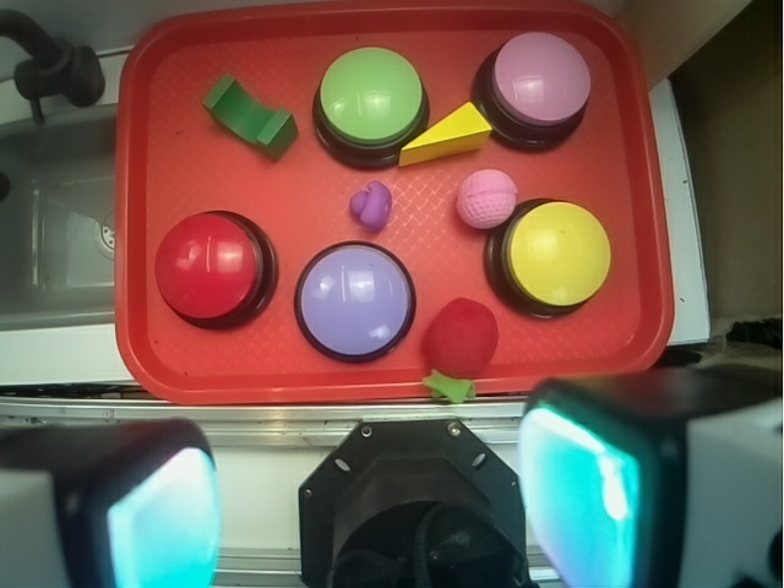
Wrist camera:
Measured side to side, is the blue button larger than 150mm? no
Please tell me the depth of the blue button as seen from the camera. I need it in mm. 265mm
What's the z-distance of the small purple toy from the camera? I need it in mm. 275mm
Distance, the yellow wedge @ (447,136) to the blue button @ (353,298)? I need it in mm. 129mm
